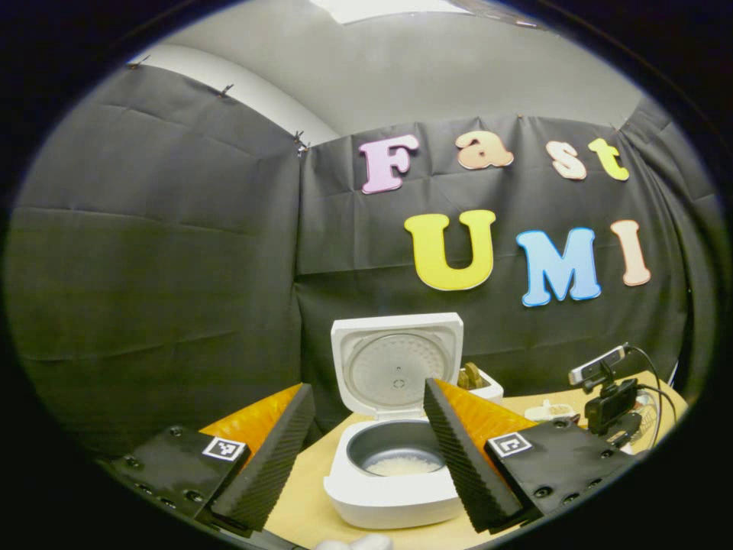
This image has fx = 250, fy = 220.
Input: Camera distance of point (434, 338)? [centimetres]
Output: Its depth is about 44.5 centimetres.
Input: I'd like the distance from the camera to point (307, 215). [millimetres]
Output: That's 1151 millimetres.
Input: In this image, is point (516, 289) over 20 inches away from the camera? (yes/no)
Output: Yes.
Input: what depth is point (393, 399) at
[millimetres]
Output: Close to 484 millimetres.
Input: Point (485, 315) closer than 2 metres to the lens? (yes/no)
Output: Yes.
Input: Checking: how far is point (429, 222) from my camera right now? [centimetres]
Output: Its depth is about 94.7 centimetres.
